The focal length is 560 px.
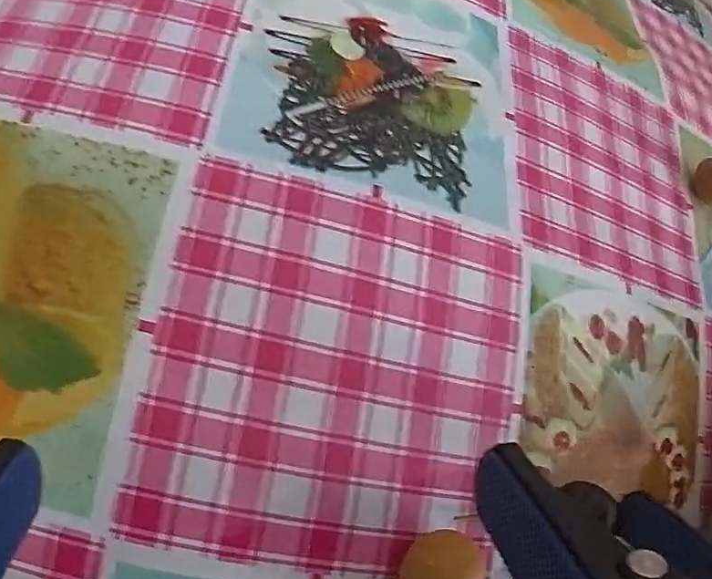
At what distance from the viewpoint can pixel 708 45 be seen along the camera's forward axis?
36.4 centimetres

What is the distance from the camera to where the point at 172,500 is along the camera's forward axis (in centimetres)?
14.1

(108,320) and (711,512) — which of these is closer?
(108,320)

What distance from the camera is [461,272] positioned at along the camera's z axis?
0.197 meters

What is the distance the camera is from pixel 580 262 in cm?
22.1

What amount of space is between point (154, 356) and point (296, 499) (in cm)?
5.9

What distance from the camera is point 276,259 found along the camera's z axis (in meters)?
0.174

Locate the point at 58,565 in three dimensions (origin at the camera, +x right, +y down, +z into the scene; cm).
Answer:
(-7.8, 7.7, 12.3)

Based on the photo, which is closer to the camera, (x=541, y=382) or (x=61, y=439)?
(x=61, y=439)

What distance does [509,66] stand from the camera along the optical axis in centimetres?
24.5

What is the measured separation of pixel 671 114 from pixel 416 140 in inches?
7.66

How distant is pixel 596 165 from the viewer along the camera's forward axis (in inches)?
9.70

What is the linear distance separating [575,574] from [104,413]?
125mm

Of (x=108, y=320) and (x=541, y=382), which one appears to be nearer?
(x=108, y=320)

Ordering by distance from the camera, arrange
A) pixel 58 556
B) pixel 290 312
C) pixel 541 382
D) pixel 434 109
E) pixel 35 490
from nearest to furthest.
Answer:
pixel 35 490, pixel 58 556, pixel 290 312, pixel 541 382, pixel 434 109

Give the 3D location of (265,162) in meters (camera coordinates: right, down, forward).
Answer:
(-0.030, -0.043, 0.183)

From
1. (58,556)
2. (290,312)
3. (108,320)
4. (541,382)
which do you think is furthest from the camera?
(541,382)

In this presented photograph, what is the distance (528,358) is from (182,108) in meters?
0.151

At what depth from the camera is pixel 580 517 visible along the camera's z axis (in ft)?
0.293

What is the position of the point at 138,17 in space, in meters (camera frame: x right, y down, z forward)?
(-0.079, -0.105, 0.183)

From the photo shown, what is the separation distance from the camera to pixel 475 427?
18.2 cm

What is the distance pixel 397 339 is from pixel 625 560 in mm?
113

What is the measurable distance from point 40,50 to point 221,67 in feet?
0.225
